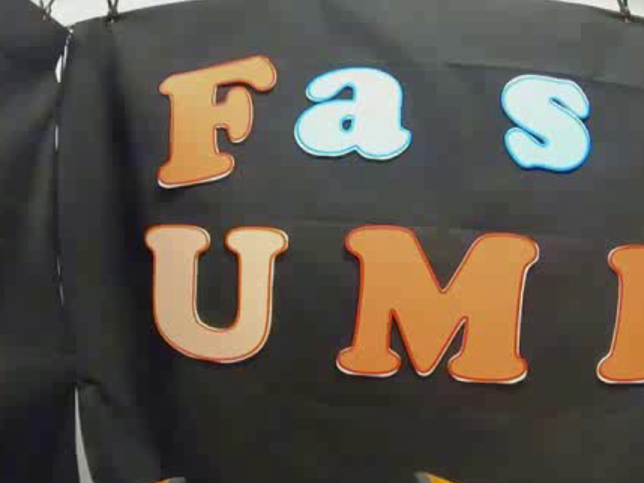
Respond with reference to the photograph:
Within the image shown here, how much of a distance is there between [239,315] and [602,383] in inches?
29.11

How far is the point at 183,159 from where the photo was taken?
97.4 centimetres

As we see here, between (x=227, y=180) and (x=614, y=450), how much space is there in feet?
3.348

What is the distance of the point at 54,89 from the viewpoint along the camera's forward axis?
1016 millimetres

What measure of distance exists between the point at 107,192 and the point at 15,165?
0.743ft

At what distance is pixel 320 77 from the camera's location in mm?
968

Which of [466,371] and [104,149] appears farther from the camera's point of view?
[104,149]

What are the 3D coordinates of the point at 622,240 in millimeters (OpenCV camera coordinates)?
(597, -14, 819)

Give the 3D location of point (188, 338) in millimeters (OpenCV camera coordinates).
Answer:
(-270, 221, 923)

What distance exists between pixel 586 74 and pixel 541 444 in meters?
0.881

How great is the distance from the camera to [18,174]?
88.4 centimetres

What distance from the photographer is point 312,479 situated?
2.773ft

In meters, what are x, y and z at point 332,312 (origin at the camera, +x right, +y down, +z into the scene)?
(0.020, 0.151, 0.886)

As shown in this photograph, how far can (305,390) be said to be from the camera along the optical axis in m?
0.873

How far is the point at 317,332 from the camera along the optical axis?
88.5 cm

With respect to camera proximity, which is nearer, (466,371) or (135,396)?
(466,371)

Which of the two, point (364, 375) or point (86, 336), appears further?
point (86, 336)

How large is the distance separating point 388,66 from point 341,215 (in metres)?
0.382

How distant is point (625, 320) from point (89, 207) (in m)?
1.171

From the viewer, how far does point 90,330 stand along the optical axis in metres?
0.975

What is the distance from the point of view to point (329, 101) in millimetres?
957
